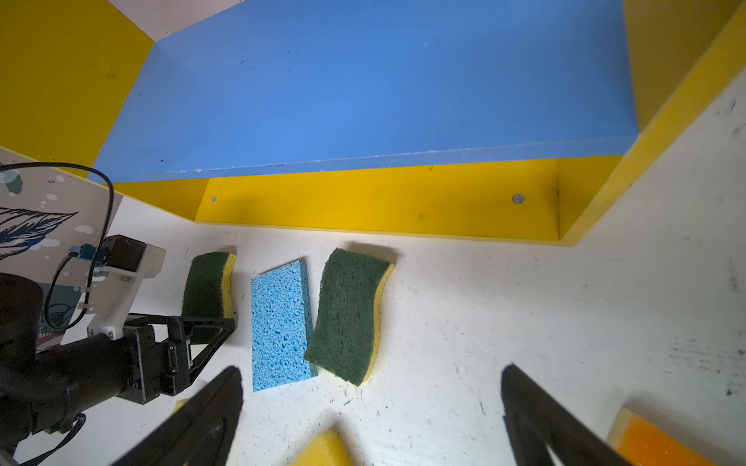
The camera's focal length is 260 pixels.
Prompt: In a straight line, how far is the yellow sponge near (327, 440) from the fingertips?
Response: 185 millimetres

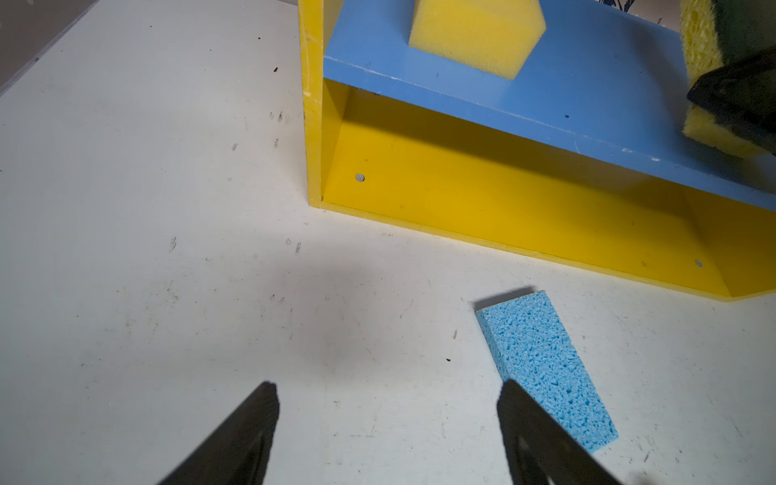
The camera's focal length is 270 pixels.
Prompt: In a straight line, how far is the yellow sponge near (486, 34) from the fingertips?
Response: 179 millimetres

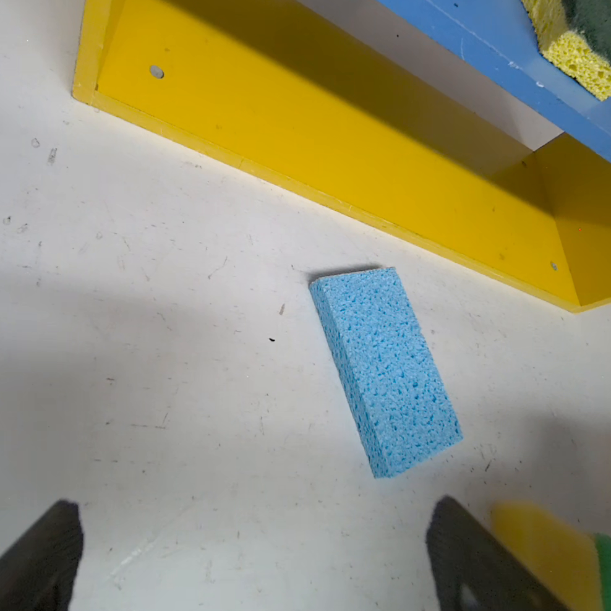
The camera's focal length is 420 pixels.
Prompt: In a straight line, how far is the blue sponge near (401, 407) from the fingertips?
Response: 196 millimetres

